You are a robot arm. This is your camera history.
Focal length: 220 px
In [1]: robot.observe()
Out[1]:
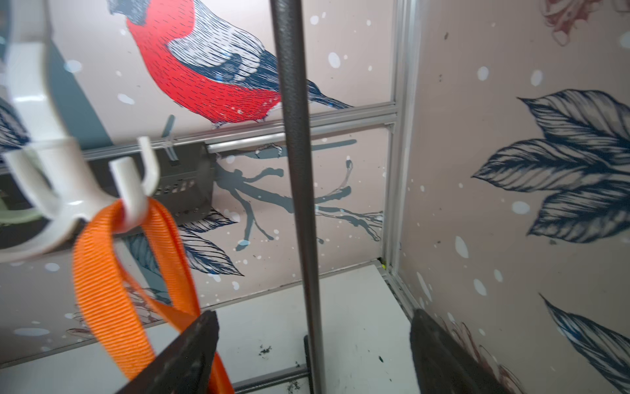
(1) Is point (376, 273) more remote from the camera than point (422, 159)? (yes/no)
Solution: Yes.
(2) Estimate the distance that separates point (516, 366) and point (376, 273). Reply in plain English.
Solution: Straight line: 33.4 centimeters.
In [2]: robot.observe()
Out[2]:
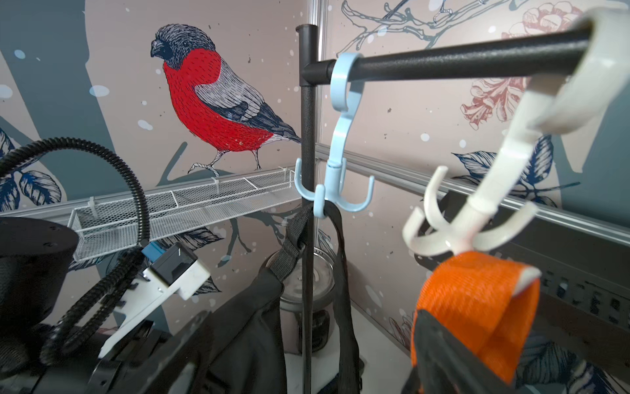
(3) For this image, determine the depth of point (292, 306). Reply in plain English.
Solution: The camera is 45.5 centimeters from point (292, 306).
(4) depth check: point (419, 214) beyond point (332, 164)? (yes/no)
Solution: No.
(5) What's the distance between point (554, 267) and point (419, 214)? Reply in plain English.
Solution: About 33.2 centimeters apart.
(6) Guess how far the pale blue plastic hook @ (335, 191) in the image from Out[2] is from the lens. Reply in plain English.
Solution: Depth: 21.4 centimeters.
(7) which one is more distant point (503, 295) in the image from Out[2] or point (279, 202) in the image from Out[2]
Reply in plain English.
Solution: The more distant is point (279, 202) in the image from Out[2].
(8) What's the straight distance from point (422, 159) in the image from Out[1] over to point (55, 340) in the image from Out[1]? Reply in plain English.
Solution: Around 97.6 centimeters, point to point.
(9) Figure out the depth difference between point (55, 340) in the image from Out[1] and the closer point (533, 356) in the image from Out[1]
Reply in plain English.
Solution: Depth difference is 26.7 centimeters.
